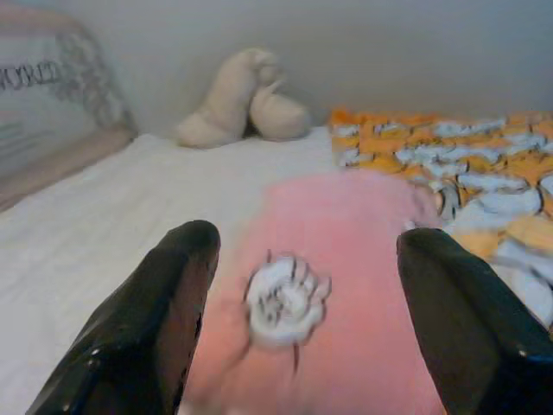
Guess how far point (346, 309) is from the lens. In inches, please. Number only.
10.5

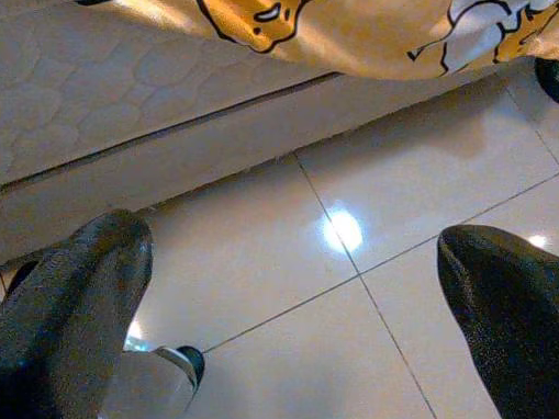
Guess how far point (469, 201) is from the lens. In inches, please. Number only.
34.2

